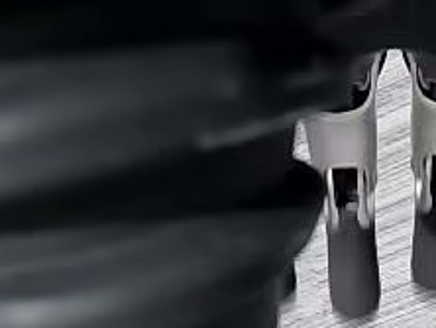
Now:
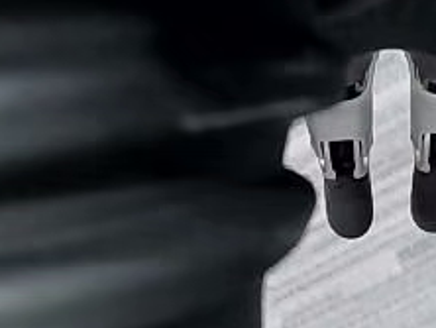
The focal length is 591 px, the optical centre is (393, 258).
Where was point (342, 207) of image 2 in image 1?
moved
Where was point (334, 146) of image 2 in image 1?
moved
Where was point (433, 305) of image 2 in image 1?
out of view
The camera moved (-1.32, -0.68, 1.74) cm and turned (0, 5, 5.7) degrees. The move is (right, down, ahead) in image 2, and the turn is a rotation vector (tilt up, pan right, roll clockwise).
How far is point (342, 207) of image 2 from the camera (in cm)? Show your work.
In image 1: it moved, so can't triangulate
Depth by eye ≈ 17.3 cm
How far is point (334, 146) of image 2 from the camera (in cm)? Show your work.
In image 1: it moved, so can't triangulate
Depth by eye ≈ 14.7 cm
